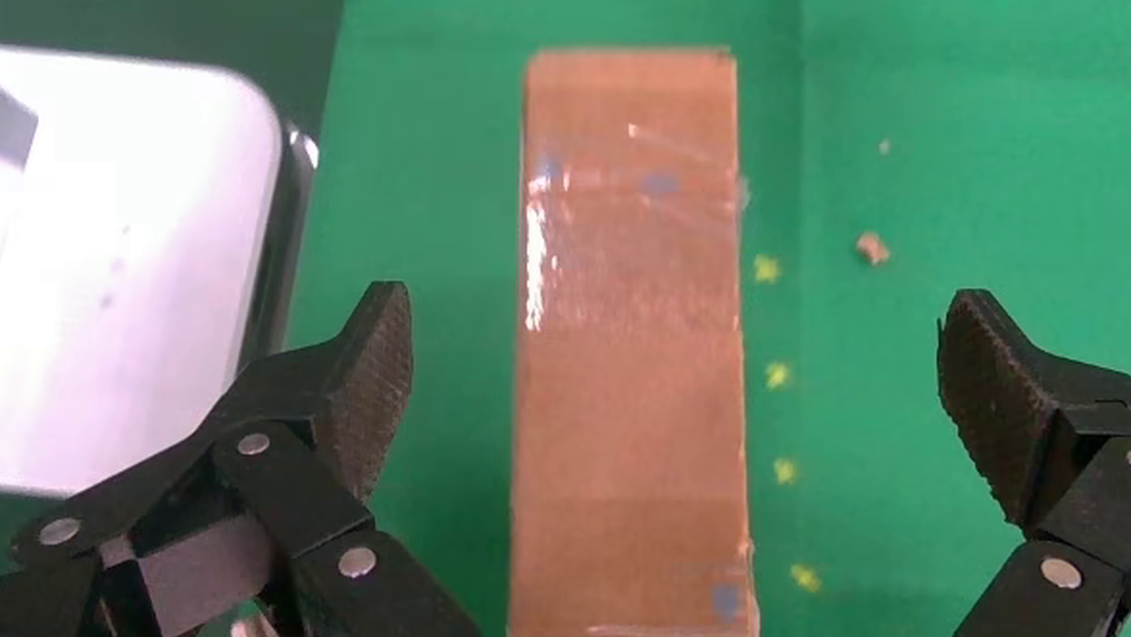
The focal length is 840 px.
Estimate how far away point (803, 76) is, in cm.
48.3
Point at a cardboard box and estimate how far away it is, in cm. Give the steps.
Location: (631, 547)
Opposite edges: (518, 354), (741, 354)
Apparent size = 741 − 518 = 223 px
Real size ≈ 5.2 cm
Depth = focal length × real size / apparent size = 840 × 5.2 / 223 = 19.6 cm
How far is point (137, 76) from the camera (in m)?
0.857
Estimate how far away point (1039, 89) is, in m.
0.476
